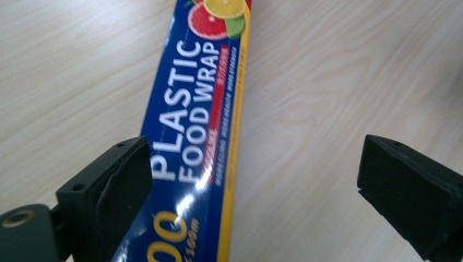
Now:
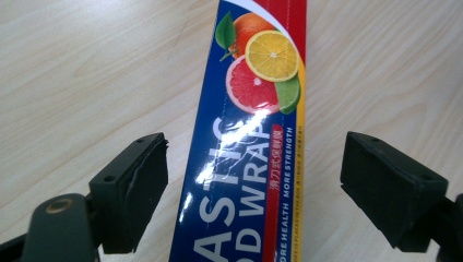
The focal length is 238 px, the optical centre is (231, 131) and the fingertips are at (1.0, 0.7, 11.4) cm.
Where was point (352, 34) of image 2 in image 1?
[307, 5]
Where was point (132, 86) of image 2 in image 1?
[123, 45]
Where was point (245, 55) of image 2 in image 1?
[203, 2]
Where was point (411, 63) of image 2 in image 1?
[358, 26]
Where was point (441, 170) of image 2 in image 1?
[382, 107]
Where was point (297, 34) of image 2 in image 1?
out of view
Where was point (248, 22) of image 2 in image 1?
out of view
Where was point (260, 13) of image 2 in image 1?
out of view
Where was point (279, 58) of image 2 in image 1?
[229, 4]
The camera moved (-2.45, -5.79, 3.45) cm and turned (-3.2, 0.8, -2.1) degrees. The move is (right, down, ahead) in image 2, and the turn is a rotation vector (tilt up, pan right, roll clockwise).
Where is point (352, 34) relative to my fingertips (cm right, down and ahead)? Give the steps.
Match in image 1: (307, 5)
Lens distortion: small
With the camera's turn undone = (307, 5) rotated by (3.2, -0.8, 2.1) degrees = (311, -9)
Parallax in y = -9 - 34 = -43 px
Pixels from centre = -9 - 131 = -140 px
Depth = (focal length × move down - pixels from centre × move ahead) / parallax = (238 × (-5.79) - (-140) × 3.45) / (-43) = (-1378.02 - (-483)) / (-43) = -895.02 / (-43) = 20.8 cm
Right of the camera = (x - centre x) × depth / focal length = (352 - 231) × 20.8 / 238 = 10.6 cm
Down from the camera = (y - centre y) × depth / focal length = (34 - 131) × 20.8 / 238 = -8.5 cm
From the fingertips = (right, down, depth) - fingertips = (10.6, -8.5, 20.8) - (1.0, 0.7, 11.4) = (9.6, -9.2, 9.4) cm
Would the fingertips close on that exact spot? no
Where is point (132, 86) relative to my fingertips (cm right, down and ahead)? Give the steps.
Match in image 1: (123, 45)
Lens distortion: small
With the camera's turn undone = (123, 45) rotated by (3.2, -0.8, 2.1) degrees = (120, 25)
Parallax in y = 25 - 86 = -61 px
Pixels from centre = 25 - 131 = -106 px
Depth = (focal length × move down - pixels from centre × move ahead) / parallax = (238 × (-5.79) - (-106) × 3.45) / (-61) = (-1378.02 - (-365.7)) / (-61) = -1012.32 / (-61) = 16.6 cm
Right of the camera = (x - centre x) × depth / focal length = (132 - 231) × 16.6 / 238 = -6.9 cm
Down from the camera = (y - centre y) × depth / focal length = (86 - 131) × 16.6 / 238 = -3.1 cm
From the fingertips = (right, down, depth) - fingertips = (-6.9, -3.1, 16.6) - (1.0, 0.7, 11.4) = (-7.9, -3.8, 5.2) cm
Would the fingertips close on that exact spot? no
